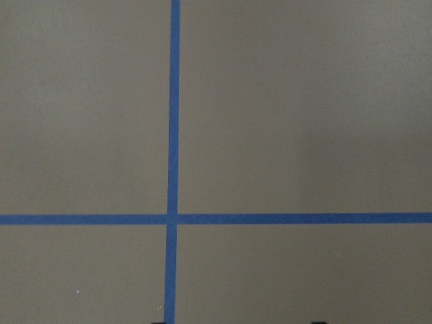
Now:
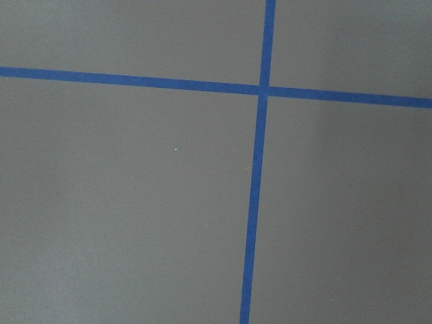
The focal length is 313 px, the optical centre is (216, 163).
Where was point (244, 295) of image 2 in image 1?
out of view
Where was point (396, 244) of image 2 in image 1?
out of view
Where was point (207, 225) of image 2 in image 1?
out of view
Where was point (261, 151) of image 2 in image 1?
[172, 286]
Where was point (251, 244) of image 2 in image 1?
out of view
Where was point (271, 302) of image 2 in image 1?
out of view
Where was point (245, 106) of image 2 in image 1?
[152, 236]
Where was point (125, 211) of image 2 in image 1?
out of view
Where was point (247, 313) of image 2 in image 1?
out of view
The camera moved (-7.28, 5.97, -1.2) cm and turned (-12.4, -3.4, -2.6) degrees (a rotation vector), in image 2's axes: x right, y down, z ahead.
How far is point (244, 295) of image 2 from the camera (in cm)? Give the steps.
In image 1: out of view, so can't triangulate
Depth ≈ 33.2 cm
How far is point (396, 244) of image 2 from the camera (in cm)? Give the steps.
In image 1: out of view, so can't triangulate
Depth ≈ 32.6 cm
